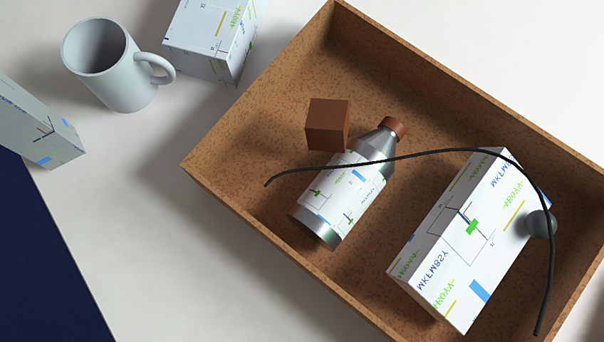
camera-to-box @ (468, 240) distance (inches) ... 17.8
depth reading for the bottle @ (347, 185) (inches) ... 18.6
depth order the mug @ (103, 51) vs the ball @ (538, 224) - farther ... mug
